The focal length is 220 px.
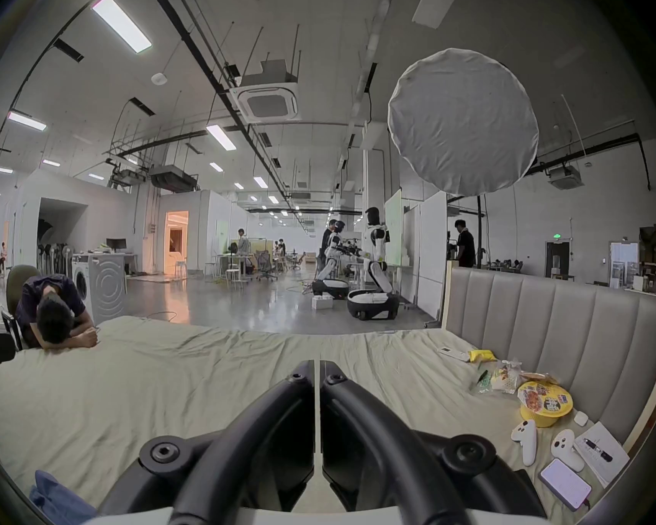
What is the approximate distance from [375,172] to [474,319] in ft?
19.505

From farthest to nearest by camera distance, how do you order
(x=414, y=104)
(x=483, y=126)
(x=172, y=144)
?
(x=172, y=144), (x=414, y=104), (x=483, y=126)

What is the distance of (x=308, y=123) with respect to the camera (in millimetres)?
5593

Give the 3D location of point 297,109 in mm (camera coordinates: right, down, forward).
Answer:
(-475, -2527, 3009)

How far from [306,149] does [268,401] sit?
25.626 feet

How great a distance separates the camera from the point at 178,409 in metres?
0.372

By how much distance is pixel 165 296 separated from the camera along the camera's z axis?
3.649m

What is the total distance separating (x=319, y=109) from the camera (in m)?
4.829

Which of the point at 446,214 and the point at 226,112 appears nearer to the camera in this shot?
the point at 446,214

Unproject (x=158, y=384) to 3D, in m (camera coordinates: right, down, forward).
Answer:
(-0.503, 0.360, 0.447)

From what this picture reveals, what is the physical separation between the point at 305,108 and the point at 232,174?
3.691 meters

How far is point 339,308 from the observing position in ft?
11.478

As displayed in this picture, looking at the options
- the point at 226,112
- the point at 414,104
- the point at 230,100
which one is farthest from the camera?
the point at 226,112

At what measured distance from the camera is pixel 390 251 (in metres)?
4.016

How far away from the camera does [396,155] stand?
6058 millimetres

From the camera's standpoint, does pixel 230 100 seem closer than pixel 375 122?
Yes

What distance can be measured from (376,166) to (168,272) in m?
7.438

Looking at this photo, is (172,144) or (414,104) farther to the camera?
(172,144)

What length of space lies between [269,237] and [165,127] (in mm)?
4856

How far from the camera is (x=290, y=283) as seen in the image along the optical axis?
226.88 inches

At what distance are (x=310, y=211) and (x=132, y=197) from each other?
20.698ft

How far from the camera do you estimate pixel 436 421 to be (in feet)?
1.314

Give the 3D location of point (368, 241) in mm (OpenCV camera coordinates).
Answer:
(565, -296, 2982)
